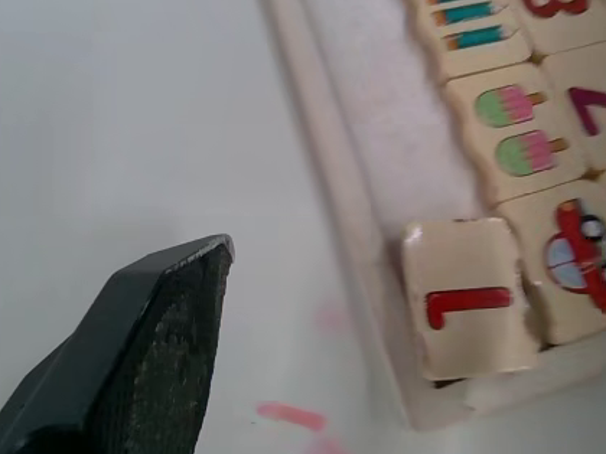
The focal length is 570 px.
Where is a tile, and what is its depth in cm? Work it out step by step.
Pixel: (465, 294)
Opposite edges: (453, 221), (484, 374)
Span in pixels = √((484 - 453)² + (374 - 221)²) = 156 px
Actual span ≈ 3.5 cm
Distance = focal length × actual span / span in pixels = 570 × 3.5 / 156 = 12.8 cm
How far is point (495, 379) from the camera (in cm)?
12.8
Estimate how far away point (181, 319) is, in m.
0.08
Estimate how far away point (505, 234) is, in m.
0.14
